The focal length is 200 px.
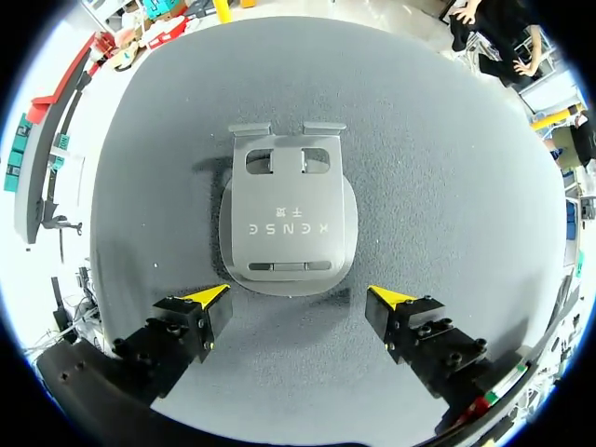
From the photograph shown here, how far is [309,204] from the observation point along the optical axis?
0.323 feet

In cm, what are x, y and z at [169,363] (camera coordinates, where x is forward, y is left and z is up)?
(4.0, 4.3, -4.8)

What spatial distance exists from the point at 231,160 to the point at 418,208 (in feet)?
0.425

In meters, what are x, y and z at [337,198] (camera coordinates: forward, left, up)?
(0.099, -0.019, 0.010)

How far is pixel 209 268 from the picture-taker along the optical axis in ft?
0.370

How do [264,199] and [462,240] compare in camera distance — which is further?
[462,240]

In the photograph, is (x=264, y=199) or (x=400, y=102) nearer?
(x=264, y=199)

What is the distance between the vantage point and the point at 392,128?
120mm

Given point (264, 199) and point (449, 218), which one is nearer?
point (264, 199)

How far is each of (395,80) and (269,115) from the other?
11.3cm

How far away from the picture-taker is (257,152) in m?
0.102

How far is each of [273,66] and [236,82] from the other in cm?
3.2

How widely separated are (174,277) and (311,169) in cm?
11.7

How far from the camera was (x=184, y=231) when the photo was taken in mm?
113

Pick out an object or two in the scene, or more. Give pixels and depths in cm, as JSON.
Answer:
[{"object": "metal phone stand", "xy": [289, 191], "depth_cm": 9.9}]

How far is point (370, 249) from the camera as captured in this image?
0.117m

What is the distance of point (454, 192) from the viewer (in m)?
0.121

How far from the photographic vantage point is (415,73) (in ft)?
0.408
